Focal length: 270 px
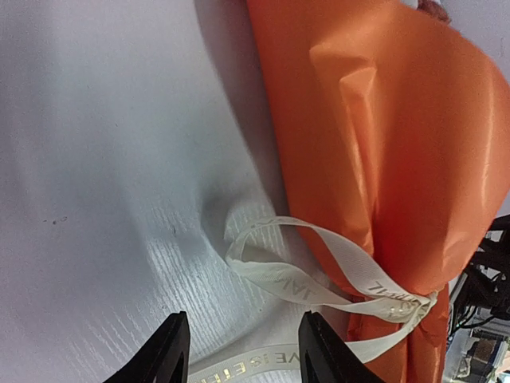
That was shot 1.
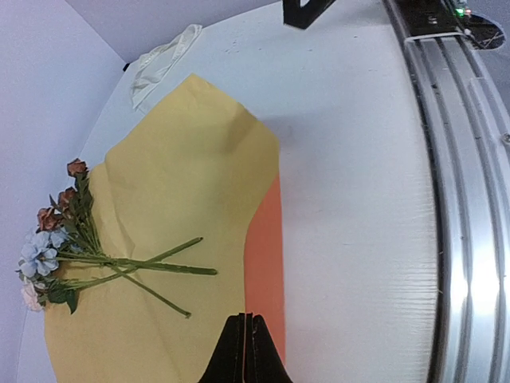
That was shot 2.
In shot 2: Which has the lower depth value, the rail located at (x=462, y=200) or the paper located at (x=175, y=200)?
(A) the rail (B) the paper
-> A
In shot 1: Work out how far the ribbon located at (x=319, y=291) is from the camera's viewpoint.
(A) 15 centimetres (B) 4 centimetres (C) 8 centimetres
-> A
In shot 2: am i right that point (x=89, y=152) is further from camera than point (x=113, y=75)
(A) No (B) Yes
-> A
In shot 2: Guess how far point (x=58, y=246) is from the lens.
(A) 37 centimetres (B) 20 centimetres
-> A
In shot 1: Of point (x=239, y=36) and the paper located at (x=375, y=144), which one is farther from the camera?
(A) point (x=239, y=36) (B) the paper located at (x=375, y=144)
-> A
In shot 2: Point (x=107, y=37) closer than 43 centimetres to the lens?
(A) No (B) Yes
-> A
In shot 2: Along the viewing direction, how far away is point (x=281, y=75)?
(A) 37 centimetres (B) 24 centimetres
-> A
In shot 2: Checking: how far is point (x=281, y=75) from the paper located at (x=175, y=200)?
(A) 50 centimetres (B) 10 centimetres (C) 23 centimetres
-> C
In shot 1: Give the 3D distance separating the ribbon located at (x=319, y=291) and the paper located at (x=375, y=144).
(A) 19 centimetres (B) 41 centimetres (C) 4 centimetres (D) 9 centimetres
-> D
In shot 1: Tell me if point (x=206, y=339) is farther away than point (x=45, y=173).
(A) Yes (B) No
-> A
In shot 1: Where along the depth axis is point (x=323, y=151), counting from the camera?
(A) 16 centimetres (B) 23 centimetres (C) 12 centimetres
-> C
